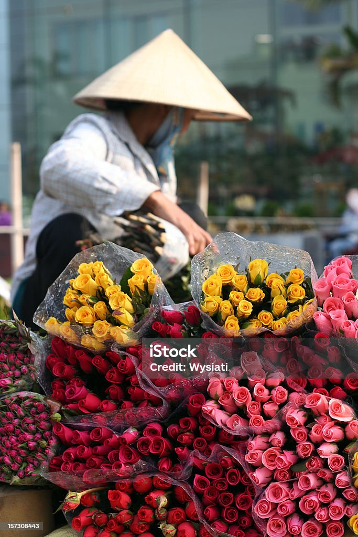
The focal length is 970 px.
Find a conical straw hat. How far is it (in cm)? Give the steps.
Position in the image: (165, 81)
Endpoints: (94, 79), (250, 116)
Apparent size = √((250 − 94)² + (116 − 79)²) = 160 px
Real size ≈ 40.0 cm
Distance = focal length × real size / apparent size = 970 × 40.0 / 160 = 242.5 cm
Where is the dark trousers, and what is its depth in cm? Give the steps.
Position in the image: (50, 262)
Endpoints: (19, 318), (76, 215)
Apparent size = √((76 − 19)² + (318 − 215)²) = 118 px
Real size ≈ 27.9 cm
Distance = focal length × real size / apparent size = 970 × 27.9 / 118 = 229.3 cm
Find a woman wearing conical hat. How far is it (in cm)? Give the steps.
Position in the image: (119, 159)
Endpoints: (14, 307), (196, 56)
Apparent size = √((196 − 14)² + (307 − 56)²) = 310 px
Real size ≈ 75.7 cm
Distance = focal length × real size / apparent size = 970 × 75.7 / 310 = 236.9 cm
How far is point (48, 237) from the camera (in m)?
2.304
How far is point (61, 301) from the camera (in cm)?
174.0
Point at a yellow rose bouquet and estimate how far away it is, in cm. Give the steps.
Position in the image: (100, 299)
Endpoints: (43, 328), (155, 271)
Apparent size = √((155 − 43)² + (328 − 271)²) = 126 px
Real size ≈ 21.7 cm
Distance = focal length × real size / apparent size = 970 × 21.7 / 126 = 167.1 cm
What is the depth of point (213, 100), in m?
2.399
